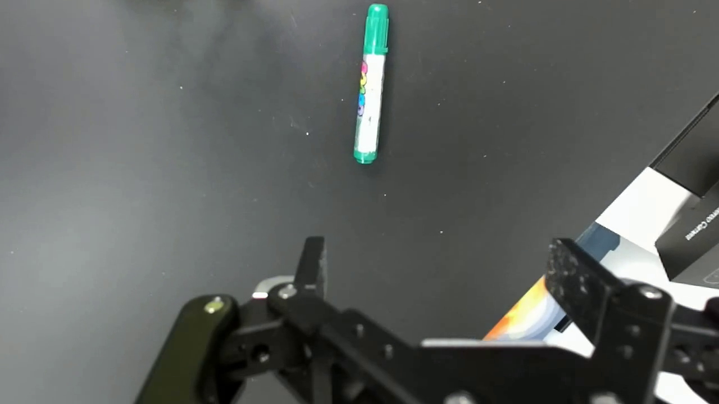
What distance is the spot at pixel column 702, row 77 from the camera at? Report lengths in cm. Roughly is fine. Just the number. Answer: 35
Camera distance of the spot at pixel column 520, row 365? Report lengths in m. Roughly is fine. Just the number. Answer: 0.09
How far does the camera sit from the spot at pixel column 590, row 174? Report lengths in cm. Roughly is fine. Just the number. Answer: 38
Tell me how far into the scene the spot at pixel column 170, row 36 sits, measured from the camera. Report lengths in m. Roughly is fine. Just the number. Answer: 0.31
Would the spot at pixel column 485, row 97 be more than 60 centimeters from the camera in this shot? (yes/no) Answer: No
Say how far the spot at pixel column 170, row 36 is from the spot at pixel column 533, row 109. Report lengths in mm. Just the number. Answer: 295
